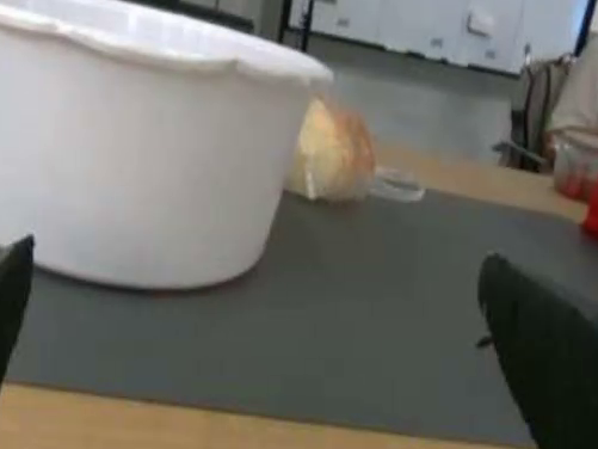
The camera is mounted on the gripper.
Are the camera and point 584,343 separated by more than 6 centimetres? Format: JSON
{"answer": true}
Pick the farther one: point 75,441 or point 413,13. Format: JSON
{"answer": "point 413,13"}
How far away from the viewer does point 518,134 sit? Report lengths in cm. Format: JSON
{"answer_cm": 231.9}
Which is nearer in depth, point 431,209 or point 171,222? Format: JSON
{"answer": "point 171,222"}
Taking depth into account, what's the distance between point 75,441 and point 171,222? Report lengths in cm. Format: JSON
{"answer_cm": 9.9}
Tell me if point 248,343 is nearer to the camera than 60 centimetres. Format: JSON
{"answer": true}
Based on this photo, what's the distance between point 584,343 and point 431,209? Report lengths in cm. Format: JSON
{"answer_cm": 49.5}
